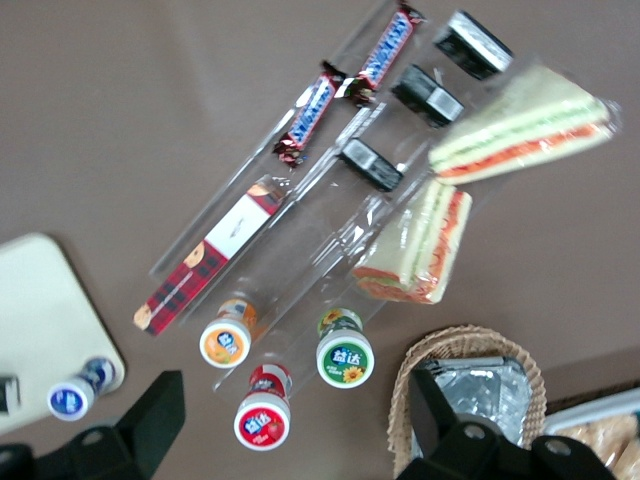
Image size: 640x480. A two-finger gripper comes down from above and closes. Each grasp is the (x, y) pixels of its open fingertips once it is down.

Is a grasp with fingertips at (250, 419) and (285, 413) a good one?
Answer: No

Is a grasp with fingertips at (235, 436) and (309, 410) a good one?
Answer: Yes

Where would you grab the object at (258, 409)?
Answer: [[230, 402], [300, 415]]

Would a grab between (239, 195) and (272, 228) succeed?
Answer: No

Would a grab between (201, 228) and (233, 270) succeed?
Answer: Yes

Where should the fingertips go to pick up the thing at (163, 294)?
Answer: [[176, 255], [241, 262]]

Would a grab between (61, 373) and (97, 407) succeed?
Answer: Yes

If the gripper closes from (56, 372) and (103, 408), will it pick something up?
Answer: Yes

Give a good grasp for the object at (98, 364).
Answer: [[59, 372], [100, 407]]

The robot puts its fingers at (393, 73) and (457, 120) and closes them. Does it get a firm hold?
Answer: No

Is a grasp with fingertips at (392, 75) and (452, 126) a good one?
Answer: No

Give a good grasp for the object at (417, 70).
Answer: [[409, 118], [439, 79]]

